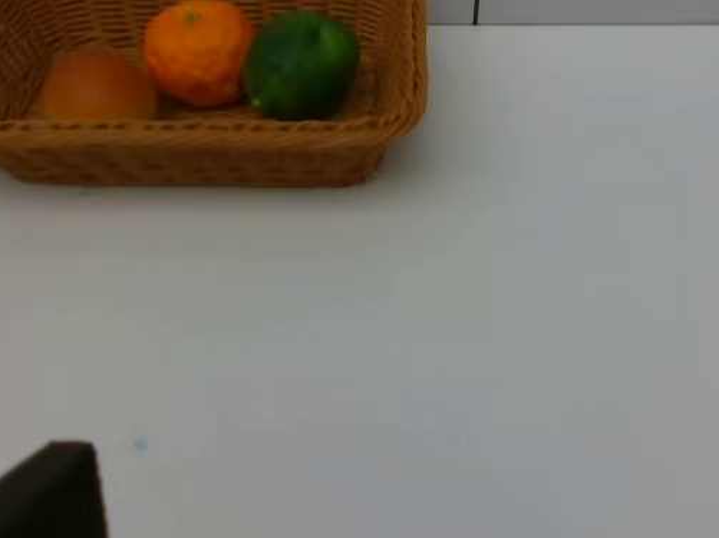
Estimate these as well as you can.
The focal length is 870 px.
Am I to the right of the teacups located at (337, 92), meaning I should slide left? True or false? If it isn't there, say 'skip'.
skip
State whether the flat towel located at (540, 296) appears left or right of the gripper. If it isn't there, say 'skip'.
skip
